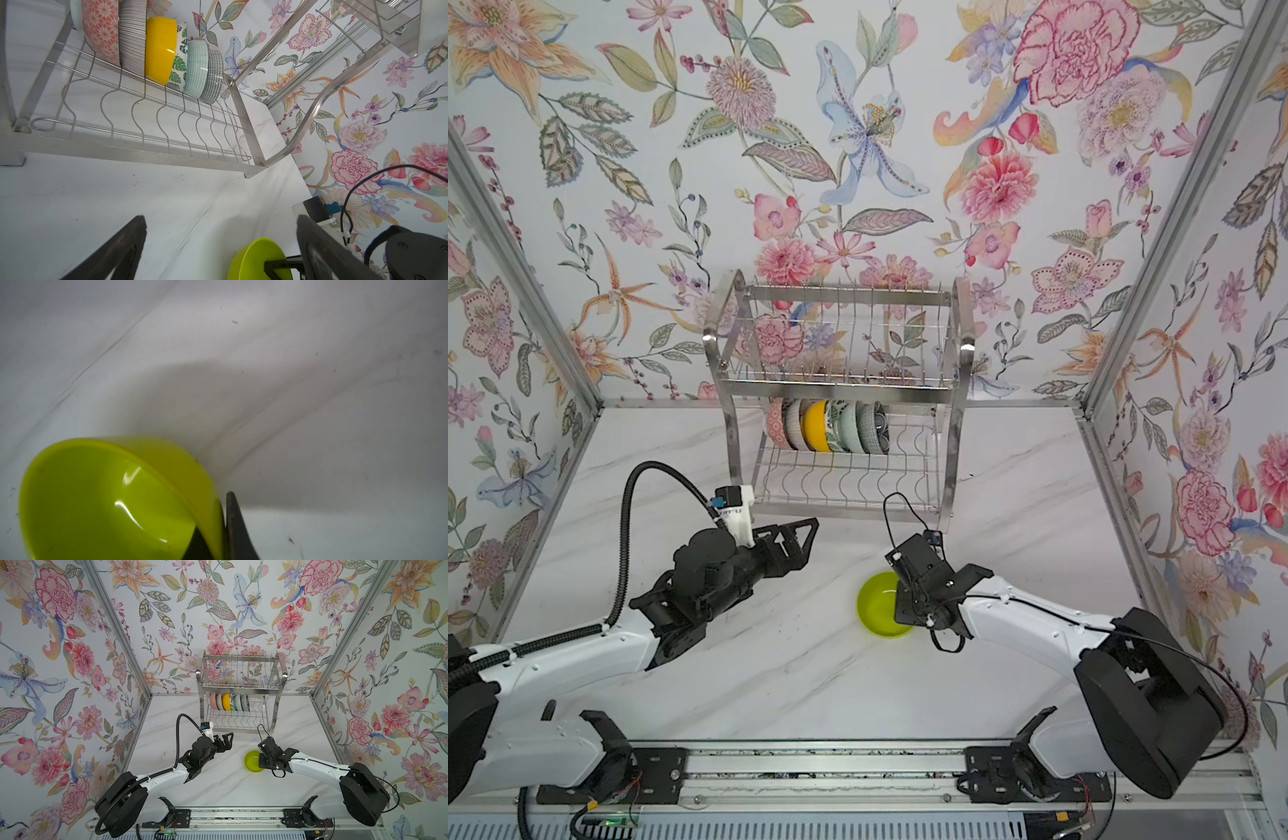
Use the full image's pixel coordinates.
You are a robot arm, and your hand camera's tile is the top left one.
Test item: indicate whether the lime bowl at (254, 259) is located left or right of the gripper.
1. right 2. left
1. right
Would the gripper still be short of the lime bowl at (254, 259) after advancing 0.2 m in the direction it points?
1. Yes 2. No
2. No
